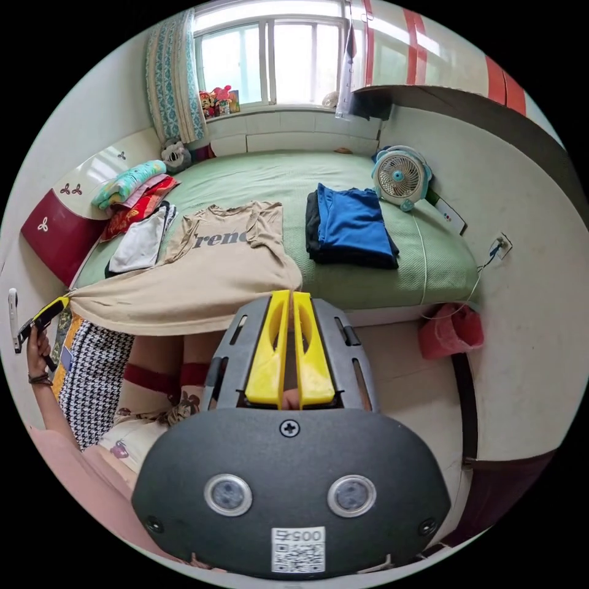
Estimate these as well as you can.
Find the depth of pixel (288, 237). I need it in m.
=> 0.532 m
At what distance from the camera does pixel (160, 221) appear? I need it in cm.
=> 51.9 cm
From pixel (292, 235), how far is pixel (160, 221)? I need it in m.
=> 0.541 m
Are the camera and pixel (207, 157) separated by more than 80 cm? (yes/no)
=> Yes
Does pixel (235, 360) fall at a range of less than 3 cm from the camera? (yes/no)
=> No
